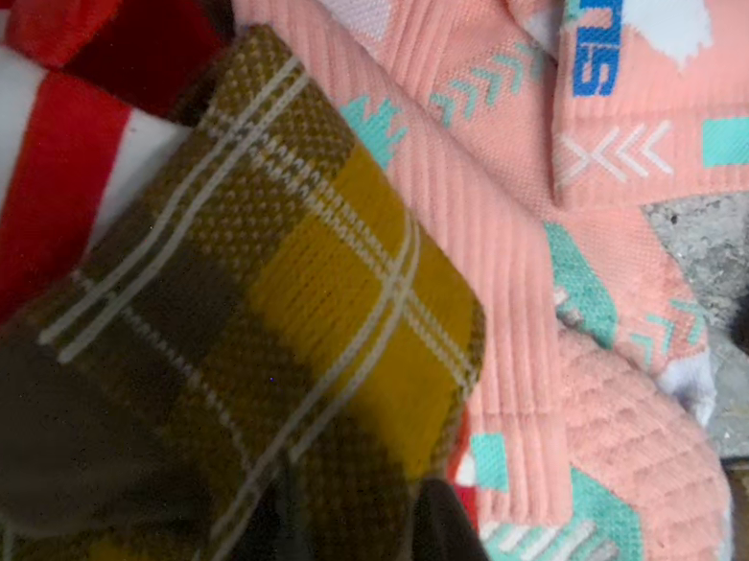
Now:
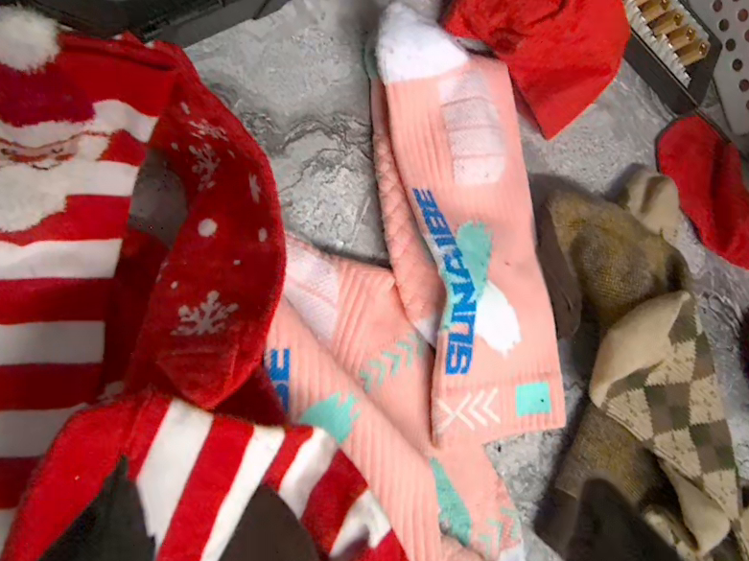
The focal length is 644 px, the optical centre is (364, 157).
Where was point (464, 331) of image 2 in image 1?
[604, 21]
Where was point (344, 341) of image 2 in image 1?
[403, 49]
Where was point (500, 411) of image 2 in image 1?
[673, 158]
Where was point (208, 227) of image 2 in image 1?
out of view
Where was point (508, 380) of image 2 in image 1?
[689, 109]
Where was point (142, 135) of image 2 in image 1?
out of view
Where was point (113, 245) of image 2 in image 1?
out of view
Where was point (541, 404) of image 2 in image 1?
out of view
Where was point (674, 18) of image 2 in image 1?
out of view
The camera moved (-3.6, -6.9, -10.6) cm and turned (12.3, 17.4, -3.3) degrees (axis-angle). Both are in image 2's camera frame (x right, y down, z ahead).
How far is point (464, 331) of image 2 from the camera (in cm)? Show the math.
In image 1: (604, 21)
Lens distortion: small, but non-square pixels can throw off triangulation
Depth by eye ≈ 30.2 cm
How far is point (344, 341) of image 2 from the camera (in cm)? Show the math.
In image 1: (403, 49)
Lens distortion: small, but non-square pixels can throw off triangulation
Depth by eye ≈ 29.5 cm
